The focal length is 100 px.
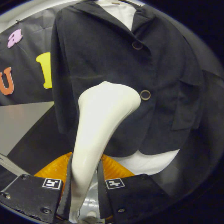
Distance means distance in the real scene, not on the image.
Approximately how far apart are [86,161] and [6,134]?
11.30 inches

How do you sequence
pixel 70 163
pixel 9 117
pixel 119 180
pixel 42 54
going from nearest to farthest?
pixel 119 180
pixel 70 163
pixel 9 117
pixel 42 54

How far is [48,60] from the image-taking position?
480mm

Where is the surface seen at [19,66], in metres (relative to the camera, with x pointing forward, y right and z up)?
(0.438, -0.671, 0.428)

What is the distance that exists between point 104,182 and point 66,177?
0.118 ft

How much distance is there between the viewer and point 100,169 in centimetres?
9.2

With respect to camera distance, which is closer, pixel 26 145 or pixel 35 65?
pixel 26 145

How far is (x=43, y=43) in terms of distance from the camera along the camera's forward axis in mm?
399

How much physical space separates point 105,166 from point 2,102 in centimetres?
118.6

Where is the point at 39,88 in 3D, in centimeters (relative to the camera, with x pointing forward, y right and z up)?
(59.1, -53.3, 21.0)

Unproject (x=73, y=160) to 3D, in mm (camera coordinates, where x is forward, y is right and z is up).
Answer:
(102, -43, -68)

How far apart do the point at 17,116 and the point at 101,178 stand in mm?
398

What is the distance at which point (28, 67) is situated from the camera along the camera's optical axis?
1.555 feet

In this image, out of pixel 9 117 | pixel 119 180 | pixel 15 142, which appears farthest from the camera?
pixel 9 117

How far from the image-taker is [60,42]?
17.3 cm

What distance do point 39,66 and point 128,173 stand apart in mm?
786

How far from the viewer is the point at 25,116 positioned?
10.34 inches

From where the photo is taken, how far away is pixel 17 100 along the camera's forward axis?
597 mm

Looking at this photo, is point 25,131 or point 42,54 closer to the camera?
point 25,131

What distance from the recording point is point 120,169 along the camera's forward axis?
95mm

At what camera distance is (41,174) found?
61 millimetres

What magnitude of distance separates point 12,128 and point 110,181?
1.108ft

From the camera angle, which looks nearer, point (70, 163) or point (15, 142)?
point (70, 163)
